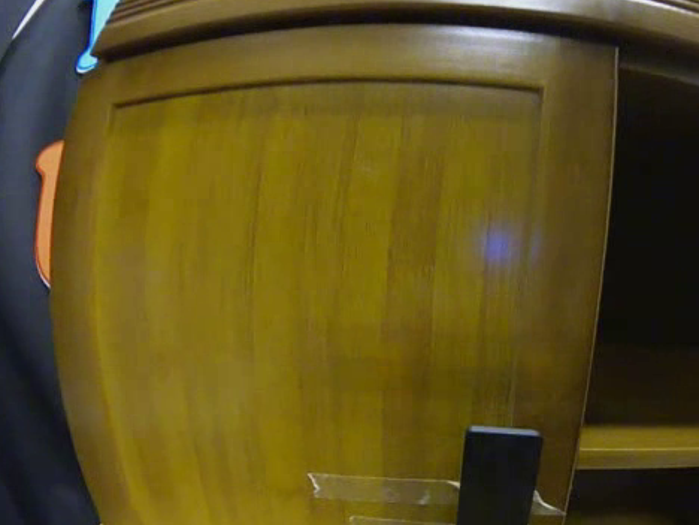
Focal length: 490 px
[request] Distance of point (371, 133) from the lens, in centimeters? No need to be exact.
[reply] 19 centimeters
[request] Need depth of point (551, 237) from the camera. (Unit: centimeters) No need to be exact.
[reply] 18 centimeters
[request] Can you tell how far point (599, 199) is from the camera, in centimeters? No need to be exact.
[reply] 18 centimeters
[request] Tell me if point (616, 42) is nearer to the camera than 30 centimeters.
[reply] Yes
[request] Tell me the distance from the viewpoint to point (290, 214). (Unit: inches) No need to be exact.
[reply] 8 inches
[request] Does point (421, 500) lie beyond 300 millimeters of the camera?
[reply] No
